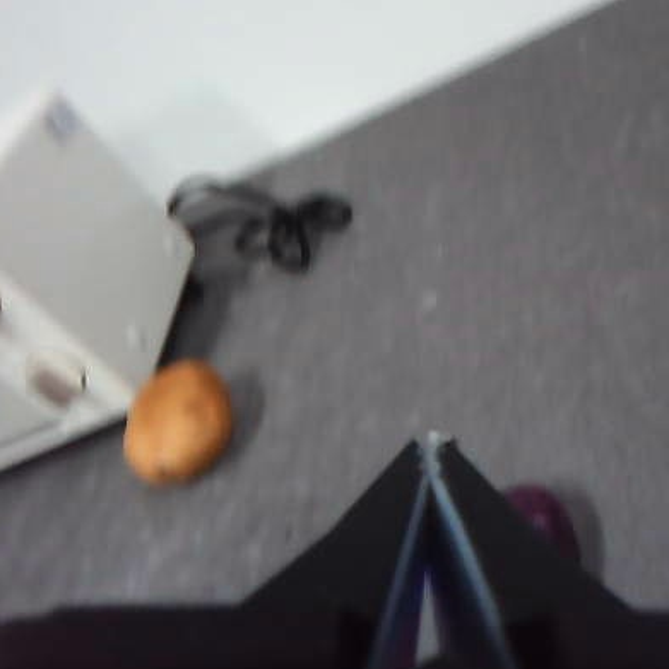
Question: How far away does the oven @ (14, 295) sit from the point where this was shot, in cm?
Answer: 47.7

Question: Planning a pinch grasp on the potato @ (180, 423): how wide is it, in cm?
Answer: 6.3

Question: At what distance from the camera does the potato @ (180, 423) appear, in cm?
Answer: 47.1

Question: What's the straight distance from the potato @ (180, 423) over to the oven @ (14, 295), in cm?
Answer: 13.0

